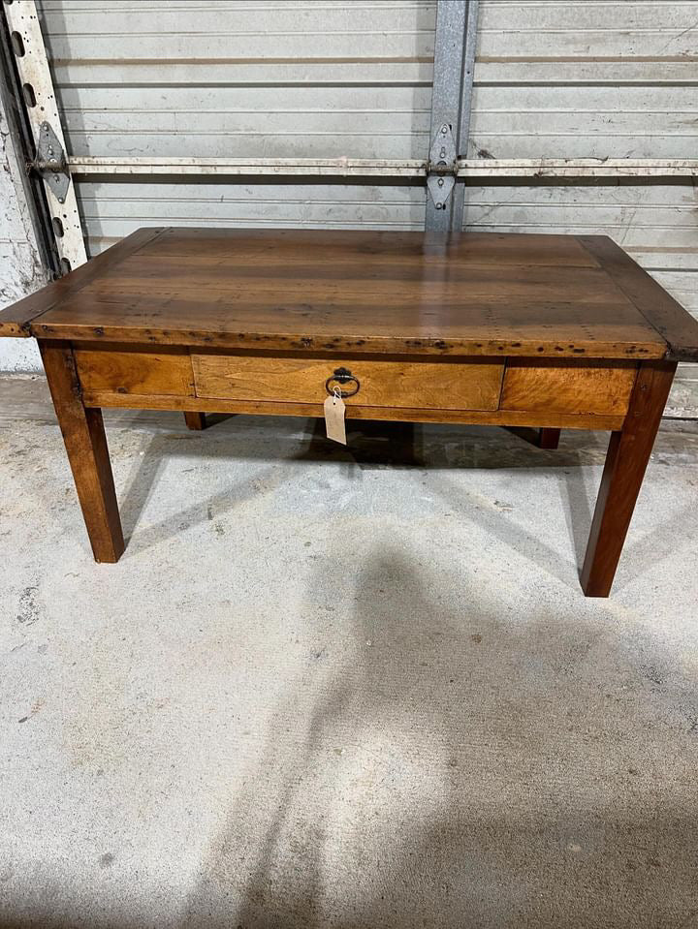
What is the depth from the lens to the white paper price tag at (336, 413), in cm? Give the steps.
Edges: (339, 388), (340, 444)
Actual size across the view ~ 13.0 cm
Size in the image = sqrt((340 - 339)**2 + (444 - 388)**2) = 56 px
Focal length ~ 630 px
Distance = focal length * actual size / size in the image = 630 * 13.0 / 56 = 146.2 cm
